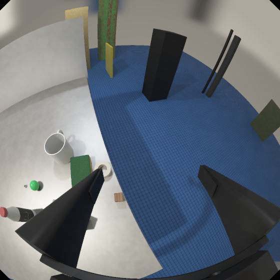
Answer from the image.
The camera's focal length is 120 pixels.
Distance between end-effector fingertips and the block at (118, 197)? In inches, please. Reply in plain English.
The fingertips are 10.2 inches from the block at (118, 197).

How long is a straight line from the fingertips to the ball at (34, 185)? In inches, please. Reply in plain English.
Distance is 17.3 inches.

Work out how far left or right the mug at (56, 145) is from the claw. In inches, please. Reply in plain English.
It comes to 13.6 inches to the left.

